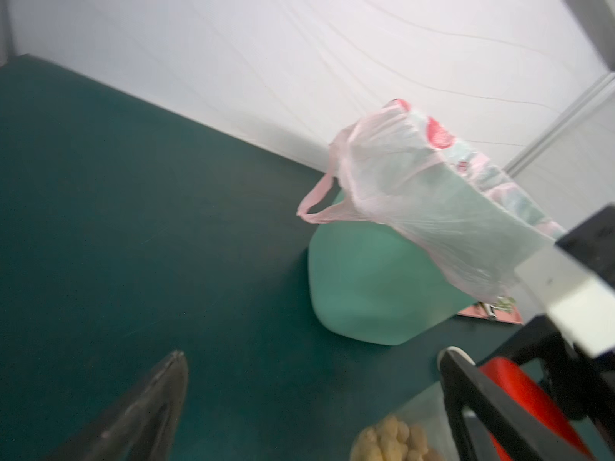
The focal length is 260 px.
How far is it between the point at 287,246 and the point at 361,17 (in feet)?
1.341

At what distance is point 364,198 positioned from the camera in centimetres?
25.6

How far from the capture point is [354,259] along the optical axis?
303mm

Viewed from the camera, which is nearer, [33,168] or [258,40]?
[33,168]

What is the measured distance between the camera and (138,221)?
1.105 ft

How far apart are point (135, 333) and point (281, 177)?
0.384 meters

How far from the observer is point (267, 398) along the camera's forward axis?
0.919 ft

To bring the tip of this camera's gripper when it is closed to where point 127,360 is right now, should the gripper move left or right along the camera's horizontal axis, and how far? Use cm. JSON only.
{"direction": "left", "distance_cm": 16.7}

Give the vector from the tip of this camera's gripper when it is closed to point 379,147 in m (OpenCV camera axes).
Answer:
(0.072, -0.127, 0.163)

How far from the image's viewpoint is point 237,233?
405mm

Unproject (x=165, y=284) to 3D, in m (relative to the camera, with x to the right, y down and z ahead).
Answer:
(-0.164, 0.058, 0.304)

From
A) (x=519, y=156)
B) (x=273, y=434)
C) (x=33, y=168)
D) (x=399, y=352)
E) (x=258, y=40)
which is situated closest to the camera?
(x=273, y=434)

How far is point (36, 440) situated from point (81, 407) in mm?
26

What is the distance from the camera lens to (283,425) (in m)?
0.271

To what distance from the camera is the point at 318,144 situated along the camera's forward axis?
0.632 metres

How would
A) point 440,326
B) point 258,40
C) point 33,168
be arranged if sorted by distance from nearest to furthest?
1. point 33,168
2. point 258,40
3. point 440,326

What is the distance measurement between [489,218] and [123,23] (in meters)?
0.581

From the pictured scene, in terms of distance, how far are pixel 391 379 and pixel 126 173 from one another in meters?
0.469

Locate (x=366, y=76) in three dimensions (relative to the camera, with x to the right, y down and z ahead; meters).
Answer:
(0.125, -0.306, 0.536)

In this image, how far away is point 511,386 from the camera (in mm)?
147

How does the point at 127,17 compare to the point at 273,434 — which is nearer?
the point at 273,434

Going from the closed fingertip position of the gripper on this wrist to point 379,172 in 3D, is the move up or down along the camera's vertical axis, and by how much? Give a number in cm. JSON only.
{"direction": "up", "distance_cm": 10.2}

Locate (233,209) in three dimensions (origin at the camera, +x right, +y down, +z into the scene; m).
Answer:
(-0.124, -0.034, 0.435)

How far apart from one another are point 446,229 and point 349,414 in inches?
9.18

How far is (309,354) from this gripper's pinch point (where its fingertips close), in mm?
259

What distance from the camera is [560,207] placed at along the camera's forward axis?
0.688m

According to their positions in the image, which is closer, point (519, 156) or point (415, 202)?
point (415, 202)
